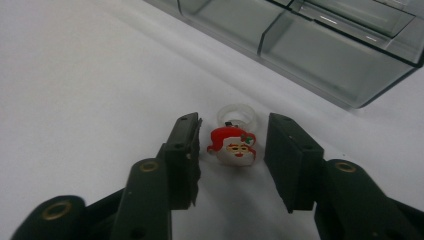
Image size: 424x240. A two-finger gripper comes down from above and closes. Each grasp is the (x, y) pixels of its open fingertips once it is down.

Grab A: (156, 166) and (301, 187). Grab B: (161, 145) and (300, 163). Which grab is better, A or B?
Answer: B

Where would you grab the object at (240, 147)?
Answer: [[225, 186], [234, 122]]

